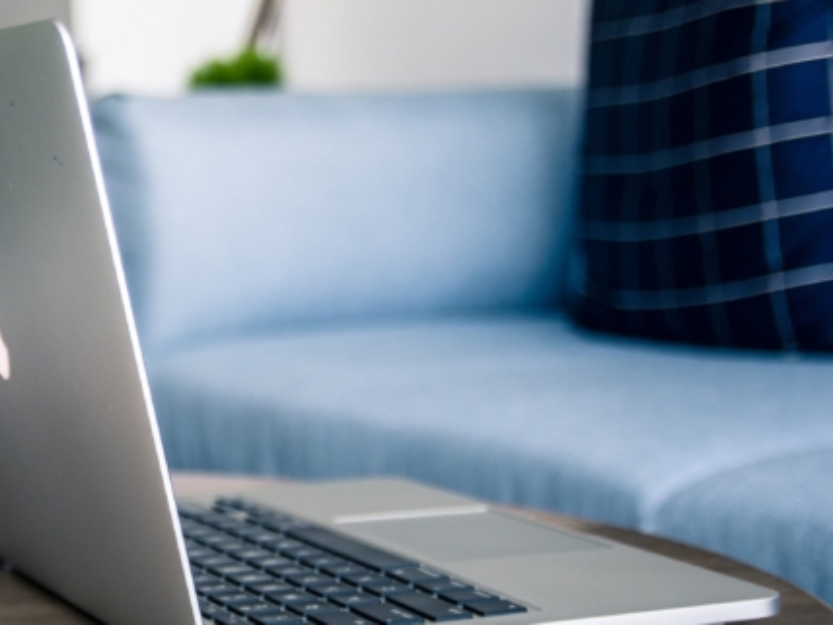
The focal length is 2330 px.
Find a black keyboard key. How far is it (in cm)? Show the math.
Location: (351, 550)
Opposite edges: (289, 532), (415, 565)
Span in pixels = √((415 − 289)² + (565 − 532)²) = 130 px
True span ≈ 5.2 cm
Depth = focal length × true span ÷ span in pixels = 2330 × 5.2 ÷ 130 = 93.2 cm
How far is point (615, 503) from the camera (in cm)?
121.1
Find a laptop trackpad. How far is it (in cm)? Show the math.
Location: (470, 536)
Opposite edges: (339, 528), (606, 546)
Span in pixels = √((606 − 339)² + (546 − 528)²) = 268 px
True span ≈ 11.0 cm
Depth = focal length × true span ÷ span in pixels = 2330 × 11.0 ÷ 268 = 95.6 cm
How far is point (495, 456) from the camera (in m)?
1.31
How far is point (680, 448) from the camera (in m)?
1.22
